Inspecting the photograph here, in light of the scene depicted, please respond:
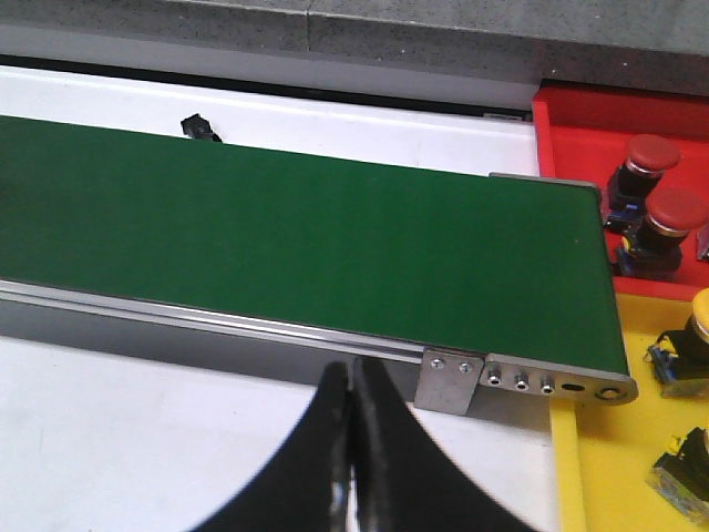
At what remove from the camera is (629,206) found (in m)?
0.43

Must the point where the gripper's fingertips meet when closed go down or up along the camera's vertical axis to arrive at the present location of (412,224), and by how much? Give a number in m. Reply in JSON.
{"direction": "up", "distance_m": 0.051}

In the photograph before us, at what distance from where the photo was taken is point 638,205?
423 mm

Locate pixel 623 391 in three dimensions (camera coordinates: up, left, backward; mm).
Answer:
(-74, -145, -293)

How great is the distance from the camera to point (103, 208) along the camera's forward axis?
367mm

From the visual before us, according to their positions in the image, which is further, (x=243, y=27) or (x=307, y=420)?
(x=243, y=27)

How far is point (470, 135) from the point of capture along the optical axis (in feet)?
1.77

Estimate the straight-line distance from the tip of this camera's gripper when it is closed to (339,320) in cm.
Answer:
19.7

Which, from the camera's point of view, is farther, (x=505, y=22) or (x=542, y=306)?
(x=505, y=22)

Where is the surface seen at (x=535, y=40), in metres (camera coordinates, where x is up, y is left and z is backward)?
(0.186, -0.161, -0.480)

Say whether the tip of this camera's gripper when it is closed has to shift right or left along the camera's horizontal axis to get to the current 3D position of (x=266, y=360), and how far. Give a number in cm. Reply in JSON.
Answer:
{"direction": "left", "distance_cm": 5.7}

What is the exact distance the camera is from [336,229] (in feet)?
1.18

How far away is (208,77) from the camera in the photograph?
581 millimetres

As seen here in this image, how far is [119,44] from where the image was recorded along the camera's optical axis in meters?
0.56

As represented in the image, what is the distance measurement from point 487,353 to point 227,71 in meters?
0.42

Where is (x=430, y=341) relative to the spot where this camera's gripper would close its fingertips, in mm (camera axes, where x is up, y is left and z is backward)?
(-18, -41, -189)

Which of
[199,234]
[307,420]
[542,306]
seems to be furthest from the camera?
[199,234]

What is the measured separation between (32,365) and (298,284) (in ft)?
0.64

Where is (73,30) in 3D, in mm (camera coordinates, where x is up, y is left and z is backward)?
(223, 278, -552)

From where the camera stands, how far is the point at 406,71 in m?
0.54

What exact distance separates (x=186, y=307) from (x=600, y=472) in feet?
0.86

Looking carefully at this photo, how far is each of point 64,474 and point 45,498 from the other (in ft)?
0.05

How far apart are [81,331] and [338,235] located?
17.9cm

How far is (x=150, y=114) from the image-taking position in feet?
1.82

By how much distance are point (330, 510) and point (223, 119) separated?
20.90 inches

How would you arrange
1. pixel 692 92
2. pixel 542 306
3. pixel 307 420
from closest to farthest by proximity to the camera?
pixel 307 420 < pixel 542 306 < pixel 692 92

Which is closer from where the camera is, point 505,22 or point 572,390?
point 572,390
